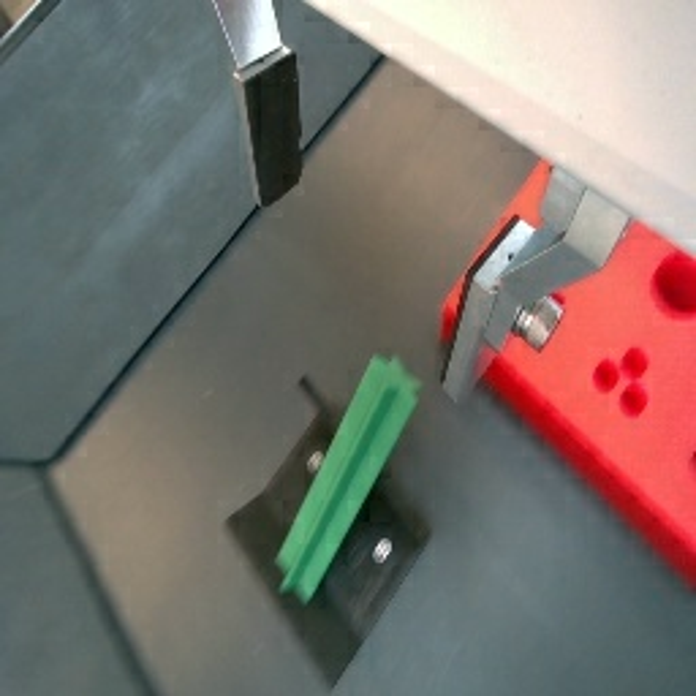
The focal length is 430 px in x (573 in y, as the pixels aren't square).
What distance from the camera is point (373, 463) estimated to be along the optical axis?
10.63 inches

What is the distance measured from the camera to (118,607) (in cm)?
36.5

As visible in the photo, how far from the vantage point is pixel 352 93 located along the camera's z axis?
45.7 centimetres

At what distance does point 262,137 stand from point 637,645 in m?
0.35

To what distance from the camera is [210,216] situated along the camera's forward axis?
422mm

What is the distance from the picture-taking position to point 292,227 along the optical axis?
429mm

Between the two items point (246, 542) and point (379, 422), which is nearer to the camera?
point (379, 422)

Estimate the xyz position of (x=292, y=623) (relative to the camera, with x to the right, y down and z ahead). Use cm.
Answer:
(-3.4, 14.8, 30.2)

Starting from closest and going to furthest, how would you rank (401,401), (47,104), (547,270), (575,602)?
(547,270), (401,401), (575,602), (47,104)

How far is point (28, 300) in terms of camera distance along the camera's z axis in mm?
379

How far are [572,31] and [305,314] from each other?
0.34m

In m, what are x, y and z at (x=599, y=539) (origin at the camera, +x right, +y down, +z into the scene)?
(0.193, 0.107, 0.313)

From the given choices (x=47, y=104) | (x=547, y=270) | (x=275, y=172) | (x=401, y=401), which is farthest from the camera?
(x=47, y=104)

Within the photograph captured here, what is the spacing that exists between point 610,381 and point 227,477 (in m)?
0.31

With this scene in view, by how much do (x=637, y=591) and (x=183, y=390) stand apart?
1.281 ft

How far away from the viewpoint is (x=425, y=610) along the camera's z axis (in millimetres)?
322

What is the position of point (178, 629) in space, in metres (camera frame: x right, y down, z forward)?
(-0.135, 0.176, 0.351)

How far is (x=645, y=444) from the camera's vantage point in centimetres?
27.8

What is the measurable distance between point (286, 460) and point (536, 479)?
0.665 feet

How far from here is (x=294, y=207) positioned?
1.424 ft

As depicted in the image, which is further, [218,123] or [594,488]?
[218,123]

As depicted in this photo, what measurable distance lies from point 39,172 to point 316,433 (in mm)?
296

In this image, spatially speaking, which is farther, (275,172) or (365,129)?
(365,129)
